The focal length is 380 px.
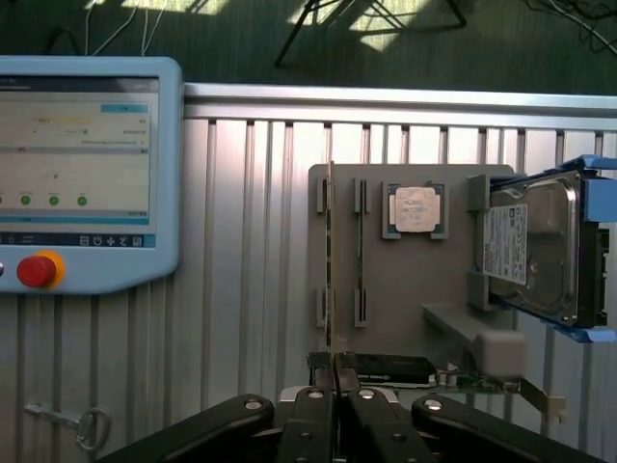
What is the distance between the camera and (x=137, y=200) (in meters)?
0.362

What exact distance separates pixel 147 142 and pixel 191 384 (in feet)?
0.820

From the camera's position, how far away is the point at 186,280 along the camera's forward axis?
394 millimetres

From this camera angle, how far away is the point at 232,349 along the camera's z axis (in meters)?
0.395

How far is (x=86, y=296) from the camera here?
397 mm

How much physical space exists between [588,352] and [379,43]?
42.88 inches

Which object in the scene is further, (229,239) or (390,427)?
(229,239)

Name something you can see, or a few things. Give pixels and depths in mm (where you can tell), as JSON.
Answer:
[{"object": "processor chip", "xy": [416, 208], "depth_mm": 369}, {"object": "teach pendant", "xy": [78, 174], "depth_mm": 363}, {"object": "key", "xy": [67, 424], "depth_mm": 396}, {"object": "fixture", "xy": [405, 300], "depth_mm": 384}, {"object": "hard drive", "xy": [535, 246], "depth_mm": 275}, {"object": "ram", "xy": [330, 271]}]

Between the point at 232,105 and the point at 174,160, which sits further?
the point at 232,105

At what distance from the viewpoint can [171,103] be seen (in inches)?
14.11

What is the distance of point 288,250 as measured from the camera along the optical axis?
15.43 inches

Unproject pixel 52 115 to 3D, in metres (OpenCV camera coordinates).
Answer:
(-0.247, -0.117, 0.363)

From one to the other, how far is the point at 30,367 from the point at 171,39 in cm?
112.9

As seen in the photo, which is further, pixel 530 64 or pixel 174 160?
pixel 530 64

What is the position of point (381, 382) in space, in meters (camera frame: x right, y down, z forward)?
(0.061, 0.121, 0.314)

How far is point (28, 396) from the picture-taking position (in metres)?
0.400

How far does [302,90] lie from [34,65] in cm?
25.8

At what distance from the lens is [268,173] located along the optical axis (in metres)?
0.394
